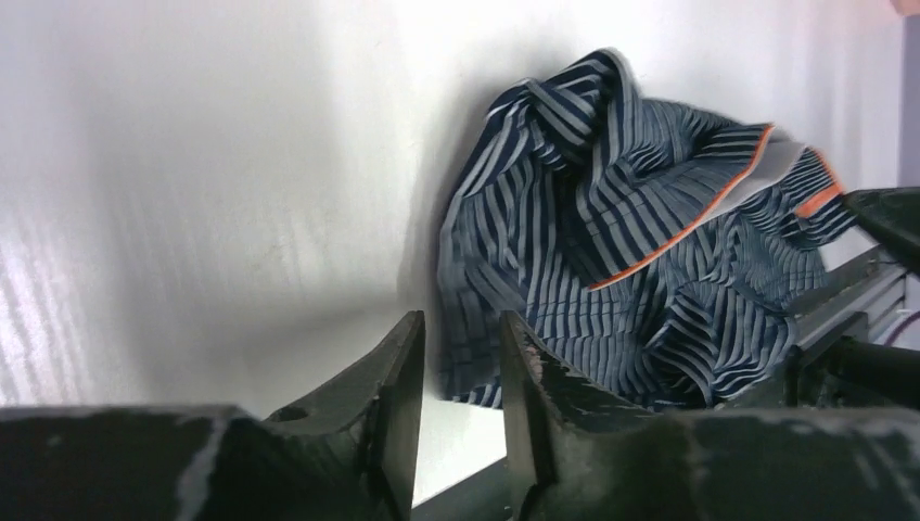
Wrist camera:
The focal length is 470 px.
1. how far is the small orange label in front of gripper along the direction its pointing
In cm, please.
About 14.8 cm along the axis.
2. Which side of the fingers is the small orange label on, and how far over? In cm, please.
23.6 cm to the right, more or less.
